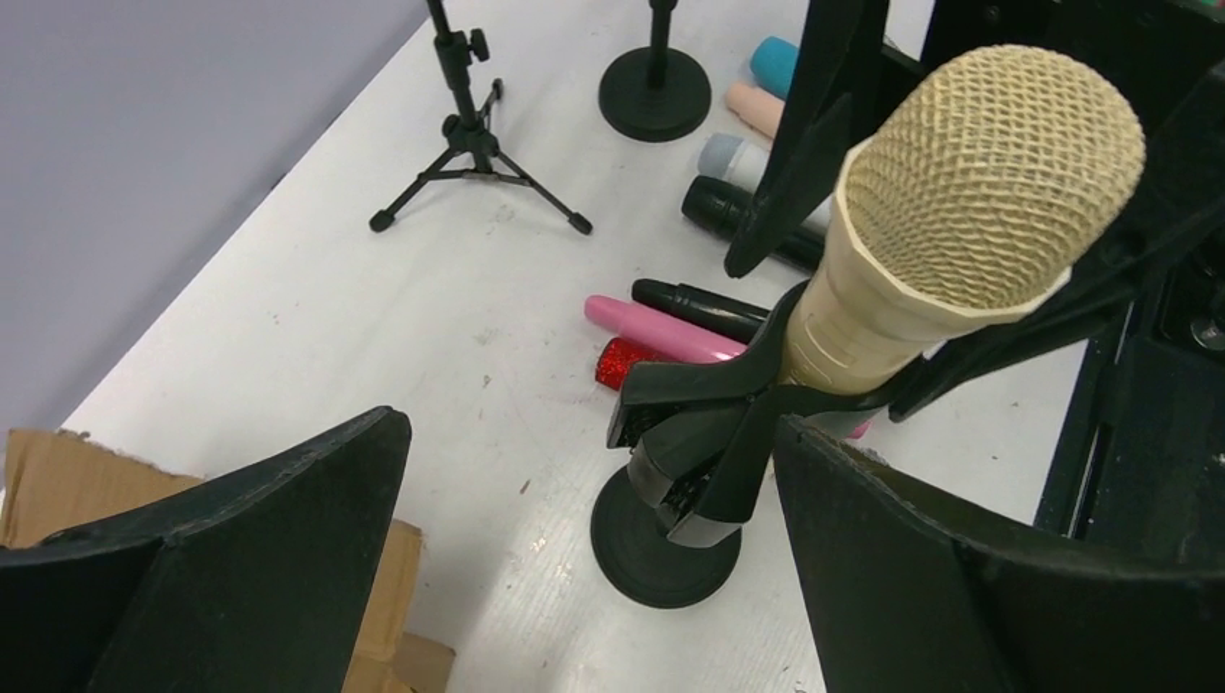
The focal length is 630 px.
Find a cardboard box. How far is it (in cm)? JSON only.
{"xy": [74, 482], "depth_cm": 33.1}
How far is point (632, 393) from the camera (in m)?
0.173
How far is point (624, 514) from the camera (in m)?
0.457
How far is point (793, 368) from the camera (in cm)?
17.7
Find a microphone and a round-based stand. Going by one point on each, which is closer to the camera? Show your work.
Microphone: at (988, 181), depth ≈ 10.7 cm
Round-based stand: at (665, 573), depth ≈ 44.4 cm
Comparison: 10.7 < 44.4
Closer to the camera: microphone
